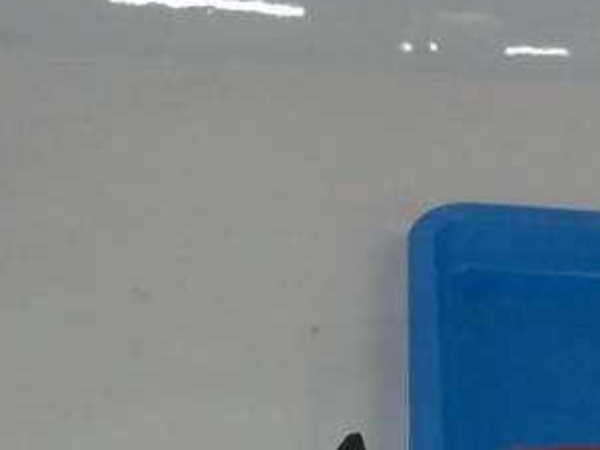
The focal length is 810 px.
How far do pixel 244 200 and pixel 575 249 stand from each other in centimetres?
19.7

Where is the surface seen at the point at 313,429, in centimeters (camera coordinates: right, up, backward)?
(0.6, -9.2, -36.3)

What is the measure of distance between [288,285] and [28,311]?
127mm

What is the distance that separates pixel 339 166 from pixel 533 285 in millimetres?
157

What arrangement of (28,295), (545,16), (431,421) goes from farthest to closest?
1. (545,16)
2. (28,295)
3. (431,421)

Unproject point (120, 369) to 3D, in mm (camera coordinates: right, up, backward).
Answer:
(-82, -68, -395)

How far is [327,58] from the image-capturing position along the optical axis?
2.096 feet

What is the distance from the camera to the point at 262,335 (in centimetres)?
40.9

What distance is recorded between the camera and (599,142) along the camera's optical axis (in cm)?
55.7

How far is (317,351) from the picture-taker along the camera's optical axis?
15.74 inches

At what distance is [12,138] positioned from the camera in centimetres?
55.2

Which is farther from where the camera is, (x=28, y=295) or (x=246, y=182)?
(x=246, y=182)

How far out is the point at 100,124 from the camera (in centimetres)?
56.8

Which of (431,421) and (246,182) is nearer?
(431,421)

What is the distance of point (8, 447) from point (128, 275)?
112mm

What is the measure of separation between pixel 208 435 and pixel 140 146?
0.239m

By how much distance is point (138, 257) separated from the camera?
0.457 m

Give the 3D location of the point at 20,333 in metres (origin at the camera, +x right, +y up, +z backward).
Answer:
(-0.132, -0.053, -0.415)

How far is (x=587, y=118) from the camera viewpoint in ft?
1.916

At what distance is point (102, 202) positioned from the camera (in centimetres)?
49.7

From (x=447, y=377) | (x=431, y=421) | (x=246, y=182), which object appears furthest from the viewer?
(x=246, y=182)

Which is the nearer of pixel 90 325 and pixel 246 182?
pixel 90 325

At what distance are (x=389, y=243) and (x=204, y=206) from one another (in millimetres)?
112
